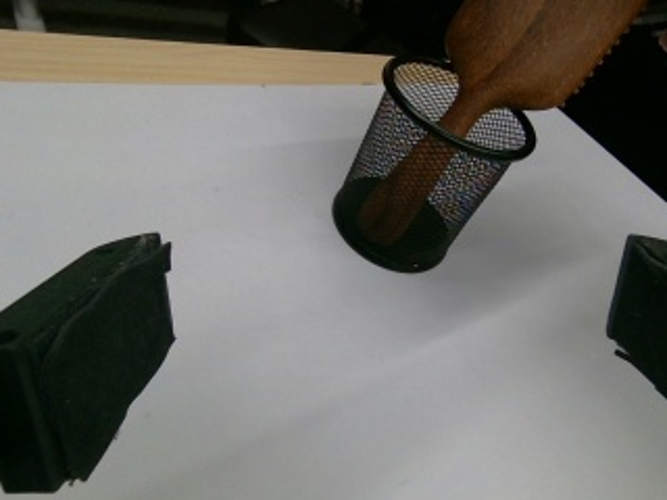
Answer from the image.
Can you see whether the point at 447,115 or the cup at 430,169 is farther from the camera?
point at 447,115
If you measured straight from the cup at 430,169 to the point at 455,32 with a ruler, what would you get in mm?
93
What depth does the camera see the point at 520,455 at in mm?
222
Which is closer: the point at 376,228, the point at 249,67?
point at 376,228
